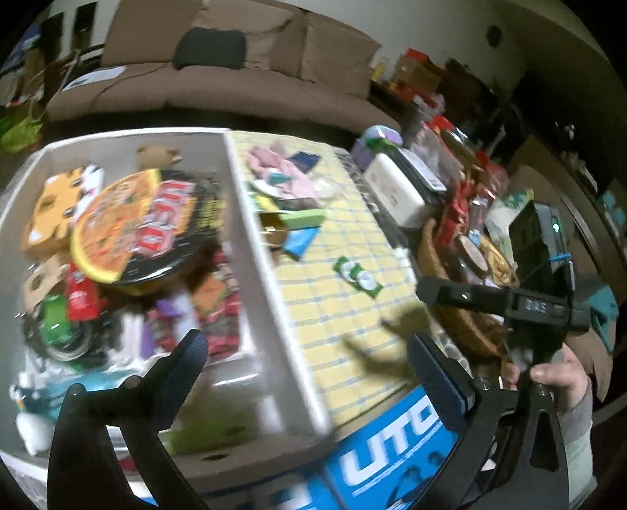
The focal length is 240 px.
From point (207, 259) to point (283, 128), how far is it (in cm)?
93.5

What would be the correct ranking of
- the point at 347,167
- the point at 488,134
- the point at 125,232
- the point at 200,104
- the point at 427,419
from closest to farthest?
the point at 125,232 < the point at 427,419 < the point at 347,167 < the point at 200,104 < the point at 488,134

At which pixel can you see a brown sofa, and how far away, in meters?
(220,79), 0.782 meters

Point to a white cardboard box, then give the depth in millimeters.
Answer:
[270, 275], 194 millimeters

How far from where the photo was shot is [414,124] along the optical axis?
56.3 centimetres

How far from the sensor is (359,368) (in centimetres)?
27.8

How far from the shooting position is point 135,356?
184 mm

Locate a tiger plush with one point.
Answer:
(51, 204)

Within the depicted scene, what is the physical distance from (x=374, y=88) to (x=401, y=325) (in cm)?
171.6

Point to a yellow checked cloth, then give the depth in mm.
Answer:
(337, 314), 317 mm

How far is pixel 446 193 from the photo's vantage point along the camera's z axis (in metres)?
0.419

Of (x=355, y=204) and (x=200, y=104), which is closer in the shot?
(x=355, y=204)

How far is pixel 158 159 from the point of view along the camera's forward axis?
0.249m

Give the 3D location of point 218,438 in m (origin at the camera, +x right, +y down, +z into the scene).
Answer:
(-0.085, 0.171, 0.174)

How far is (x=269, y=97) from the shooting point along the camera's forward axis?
0.851m

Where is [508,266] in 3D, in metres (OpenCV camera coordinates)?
(0.564, 0.017, 0.502)

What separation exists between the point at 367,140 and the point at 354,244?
0.319 metres

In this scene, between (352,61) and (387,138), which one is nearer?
(387,138)

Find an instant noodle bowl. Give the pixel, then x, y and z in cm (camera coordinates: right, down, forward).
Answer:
(145, 224), at (-15.2, -3.4, 18.8)

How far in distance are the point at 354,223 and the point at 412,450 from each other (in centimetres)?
38.3

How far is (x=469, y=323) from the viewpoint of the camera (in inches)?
11.98

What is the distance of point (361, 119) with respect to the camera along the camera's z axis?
3.572 feet
